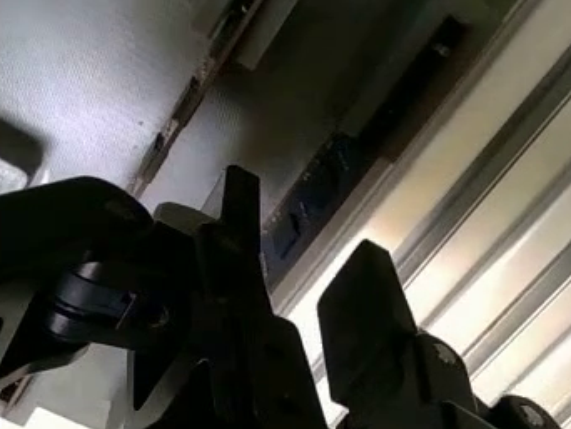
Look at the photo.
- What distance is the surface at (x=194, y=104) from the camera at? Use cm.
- 14.3 cm from the camera.
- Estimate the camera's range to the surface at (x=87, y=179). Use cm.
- 11.4 cm from the camera.
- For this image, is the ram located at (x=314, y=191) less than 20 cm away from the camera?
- Yep.
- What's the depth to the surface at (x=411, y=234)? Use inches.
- Approximately 7.1 in.
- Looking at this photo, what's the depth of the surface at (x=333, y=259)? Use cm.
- It's 18.2 cm away.
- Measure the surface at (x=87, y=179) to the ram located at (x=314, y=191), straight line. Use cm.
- Estimated: 5.8 cm.
